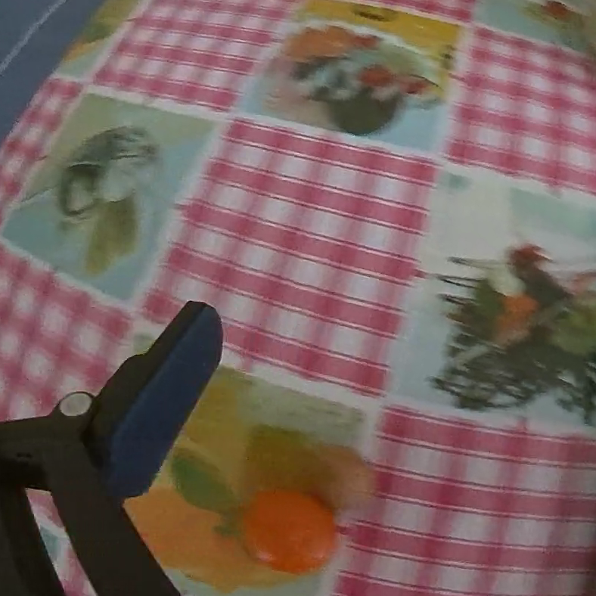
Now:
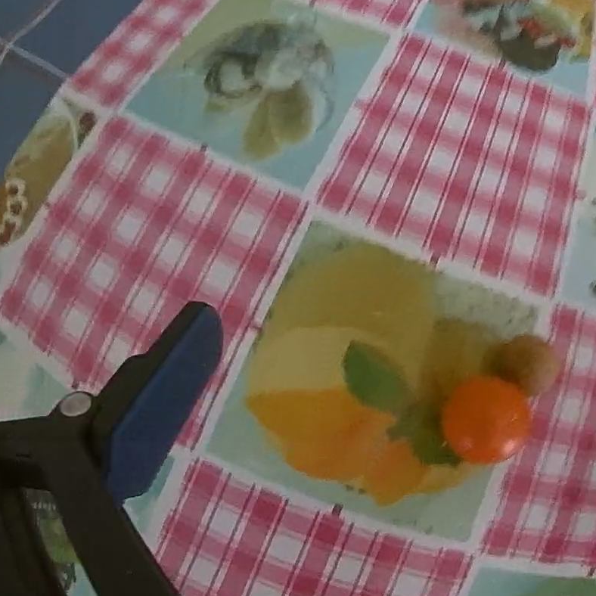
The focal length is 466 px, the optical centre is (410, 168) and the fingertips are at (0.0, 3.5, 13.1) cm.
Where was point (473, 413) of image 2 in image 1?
[263, 528]
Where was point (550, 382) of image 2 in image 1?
[372, 492]
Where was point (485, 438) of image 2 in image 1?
[285, 550]
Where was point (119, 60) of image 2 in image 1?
out of view
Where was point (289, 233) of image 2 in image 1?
[117, 346]
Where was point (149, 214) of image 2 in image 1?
[20, 332]
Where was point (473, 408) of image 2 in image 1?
[262, 523]
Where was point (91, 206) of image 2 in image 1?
out of view
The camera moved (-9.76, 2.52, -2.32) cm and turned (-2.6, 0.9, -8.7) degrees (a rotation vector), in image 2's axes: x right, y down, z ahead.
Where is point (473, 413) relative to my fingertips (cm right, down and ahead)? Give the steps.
Same point in image 1: (263, 528)
Lens distortion: too large to triangulate
Depth by eye: about 15.3 cm
Right of the camera: about 2.3 cm
Down from the camera: about 9.0 cm
Offset = (right, down, depth) - fingertips = (2.3, 9.0, 15.3) - (0.0, 3.5, 13.1) = (2.3, 5.5, 2.2) cm
Between the fingers? no
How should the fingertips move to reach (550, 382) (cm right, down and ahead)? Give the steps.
Same point in image 1: (372, 492)
Lens distortion: too large to triangulate
Depth by eye: about 17.6 cm
Right of the camera: about 5.9 cm
Down from the camera: about 9.0 cm
Offset = (right, down, depth) - fingertips = (5.9, 9.0, 17.6) - (0.0, 3.5, 13.1) = (5.9, 5.5, 4.5) cm
Between the fingers? no
